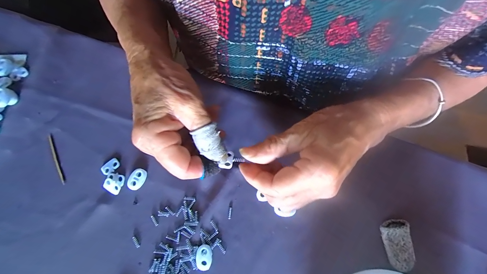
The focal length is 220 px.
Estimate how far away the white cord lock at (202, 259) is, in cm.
21.4
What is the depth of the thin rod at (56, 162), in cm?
23.6
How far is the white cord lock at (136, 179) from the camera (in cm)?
23.2
